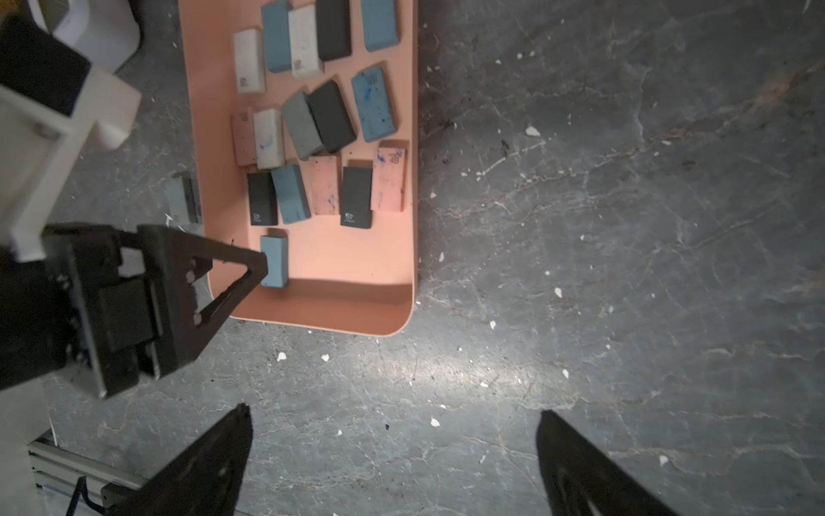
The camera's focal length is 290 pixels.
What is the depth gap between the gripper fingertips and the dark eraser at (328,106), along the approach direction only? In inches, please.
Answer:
7.5 inches
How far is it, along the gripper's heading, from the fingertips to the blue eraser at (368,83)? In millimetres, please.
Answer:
186 millimetres
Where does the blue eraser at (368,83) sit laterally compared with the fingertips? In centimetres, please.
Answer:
left 2.5 centimetres
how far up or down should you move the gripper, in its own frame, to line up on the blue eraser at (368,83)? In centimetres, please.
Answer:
up 10.1 centimetres
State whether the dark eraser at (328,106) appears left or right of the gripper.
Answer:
left
